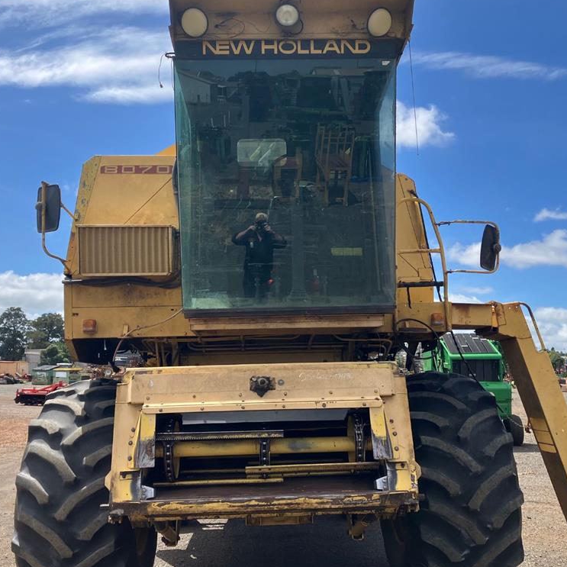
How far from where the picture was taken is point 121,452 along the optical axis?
367 cm

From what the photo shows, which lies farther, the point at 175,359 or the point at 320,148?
the point at 175,359

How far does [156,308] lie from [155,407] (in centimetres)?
137

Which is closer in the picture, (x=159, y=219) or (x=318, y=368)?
(x=318, y=368)

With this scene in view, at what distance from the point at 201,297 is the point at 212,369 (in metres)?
0.61

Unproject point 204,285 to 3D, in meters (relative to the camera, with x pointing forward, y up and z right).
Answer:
(4.36, -0.02, -0.54)

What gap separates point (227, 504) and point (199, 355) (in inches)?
76.0

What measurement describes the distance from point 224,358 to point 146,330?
2.23 ft

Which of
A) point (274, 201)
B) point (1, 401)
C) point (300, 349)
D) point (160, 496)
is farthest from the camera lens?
point (1, 401)

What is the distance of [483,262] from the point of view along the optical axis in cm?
510

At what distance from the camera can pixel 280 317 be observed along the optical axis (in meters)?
4.37

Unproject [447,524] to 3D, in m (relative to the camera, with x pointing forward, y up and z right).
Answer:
(3.88, -1.46, 0.99)

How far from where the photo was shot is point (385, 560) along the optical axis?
5.70 meters

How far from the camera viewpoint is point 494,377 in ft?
51.4

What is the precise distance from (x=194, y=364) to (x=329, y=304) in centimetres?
149

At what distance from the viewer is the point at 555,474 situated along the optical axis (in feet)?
15.9

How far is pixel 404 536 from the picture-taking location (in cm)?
434

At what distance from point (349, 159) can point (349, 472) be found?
2.10 meters

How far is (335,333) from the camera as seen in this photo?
15.5 feet

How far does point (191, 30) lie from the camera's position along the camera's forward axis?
173 inches

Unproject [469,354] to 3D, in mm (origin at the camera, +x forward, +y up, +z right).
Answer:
(15595, -1730, 4539)

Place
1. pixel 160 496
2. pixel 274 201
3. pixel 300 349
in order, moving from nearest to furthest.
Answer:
pixel 160 496
pixel 274 201
pixel 300 349
